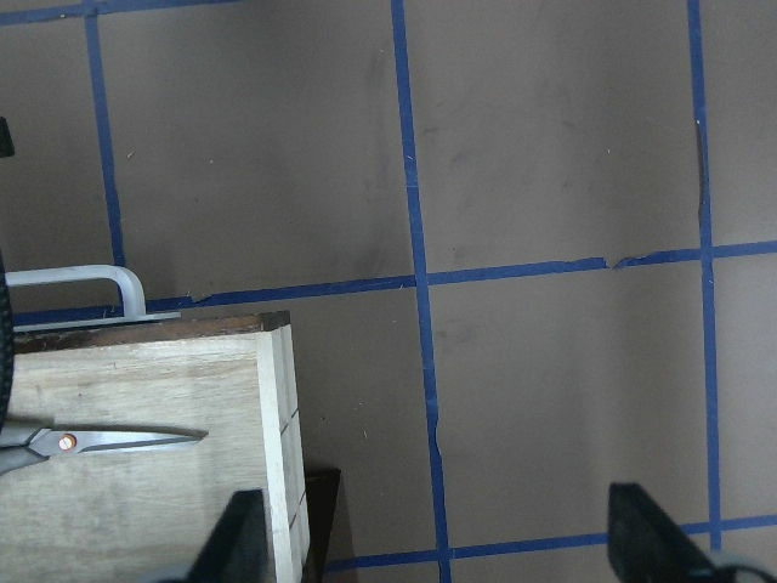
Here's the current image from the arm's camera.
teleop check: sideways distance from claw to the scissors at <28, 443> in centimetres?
Left by 23.5 centimeters
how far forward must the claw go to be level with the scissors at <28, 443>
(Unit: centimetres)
Around 17.5 centimeters
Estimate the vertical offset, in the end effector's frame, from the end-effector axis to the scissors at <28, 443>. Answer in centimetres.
Down by 5.3 centimeters
